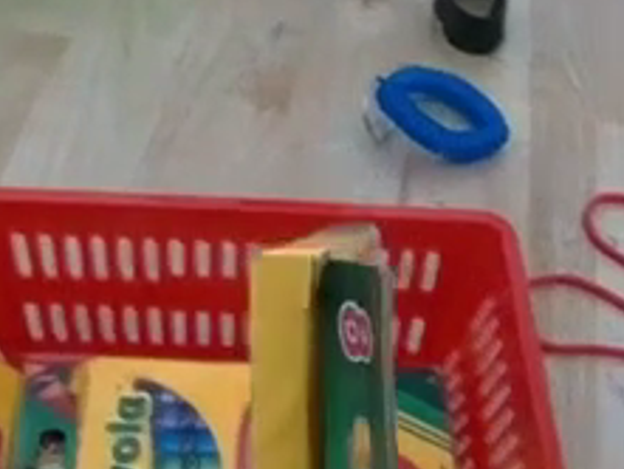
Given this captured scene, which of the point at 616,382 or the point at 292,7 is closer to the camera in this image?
the point at 616,382

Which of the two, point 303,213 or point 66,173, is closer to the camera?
point 303,213

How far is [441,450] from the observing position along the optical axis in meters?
0.238

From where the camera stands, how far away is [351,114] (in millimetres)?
363

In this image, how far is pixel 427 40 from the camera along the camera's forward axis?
1.316 feet

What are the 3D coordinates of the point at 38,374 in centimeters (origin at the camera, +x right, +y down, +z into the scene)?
(-7.5, 3.8, 24.7)

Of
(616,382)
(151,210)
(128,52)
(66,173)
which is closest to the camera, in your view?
(151,210)

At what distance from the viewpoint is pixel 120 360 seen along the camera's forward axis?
245 millimetres

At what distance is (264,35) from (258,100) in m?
0.042

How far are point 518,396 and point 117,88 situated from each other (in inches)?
8.37

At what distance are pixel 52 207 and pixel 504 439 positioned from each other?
0.129m

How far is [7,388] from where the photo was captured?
0.243 m

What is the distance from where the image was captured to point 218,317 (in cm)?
25.7

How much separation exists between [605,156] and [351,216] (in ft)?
0.510

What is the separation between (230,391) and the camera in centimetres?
24.8

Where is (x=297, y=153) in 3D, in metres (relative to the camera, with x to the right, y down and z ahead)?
(-0.005, -0.029, 0.345)

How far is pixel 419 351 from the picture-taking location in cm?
26.8
